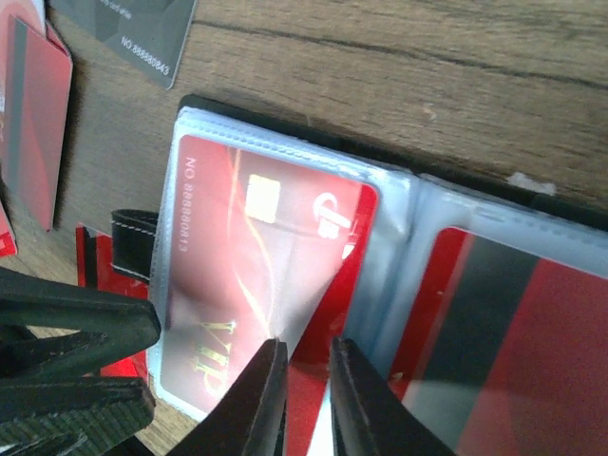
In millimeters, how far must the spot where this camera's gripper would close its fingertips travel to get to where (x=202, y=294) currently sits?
35

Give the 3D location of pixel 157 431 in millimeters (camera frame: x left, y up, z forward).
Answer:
(64, -89, 161)

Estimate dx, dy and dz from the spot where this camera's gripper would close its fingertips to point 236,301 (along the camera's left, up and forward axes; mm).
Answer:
(19, 15, 5)

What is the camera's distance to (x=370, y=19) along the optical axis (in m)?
0.083

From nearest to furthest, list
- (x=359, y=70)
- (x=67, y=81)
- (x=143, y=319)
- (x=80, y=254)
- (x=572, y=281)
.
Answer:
1. (x=572, y=281)
2. (x=359, y=70)
3. (x=143, y=319)
4. (x=67, y=81)
5. (x=80, y=254)

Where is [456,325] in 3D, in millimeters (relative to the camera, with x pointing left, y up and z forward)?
(-30, -19, 72)

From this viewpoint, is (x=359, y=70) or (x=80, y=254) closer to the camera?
(x=359, y=70)

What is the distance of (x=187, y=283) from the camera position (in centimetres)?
10.7

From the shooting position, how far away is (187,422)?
14.7 centimetres

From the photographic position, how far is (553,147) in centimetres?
6.9

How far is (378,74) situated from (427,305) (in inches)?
2.06

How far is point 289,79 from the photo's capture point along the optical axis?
0.097 meters

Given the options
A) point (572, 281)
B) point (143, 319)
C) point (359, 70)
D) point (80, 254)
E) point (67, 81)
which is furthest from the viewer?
point (80, 254)

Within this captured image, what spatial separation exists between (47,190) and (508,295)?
19.3 cm

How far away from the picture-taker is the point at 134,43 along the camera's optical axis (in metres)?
0.127

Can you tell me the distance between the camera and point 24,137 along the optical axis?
0.583 ft

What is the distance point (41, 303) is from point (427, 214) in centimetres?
10.0

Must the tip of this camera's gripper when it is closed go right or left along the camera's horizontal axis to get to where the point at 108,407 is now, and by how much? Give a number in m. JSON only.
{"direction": "left", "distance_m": 0.045}

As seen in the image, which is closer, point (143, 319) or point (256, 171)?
point (256, 171)

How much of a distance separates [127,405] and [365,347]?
0.186 ft

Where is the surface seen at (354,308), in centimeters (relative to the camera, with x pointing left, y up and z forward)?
(-1.2, -1.8, 8.4)

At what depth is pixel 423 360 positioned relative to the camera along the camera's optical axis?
76mm

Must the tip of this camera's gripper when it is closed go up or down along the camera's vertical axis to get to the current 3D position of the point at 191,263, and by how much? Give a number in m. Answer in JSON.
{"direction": "up", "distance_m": 0.024}

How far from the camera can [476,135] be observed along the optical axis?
0.076 meters

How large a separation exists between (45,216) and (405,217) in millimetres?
182

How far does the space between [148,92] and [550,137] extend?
0.394 feet

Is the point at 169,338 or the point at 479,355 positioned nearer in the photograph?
the point at 479,355
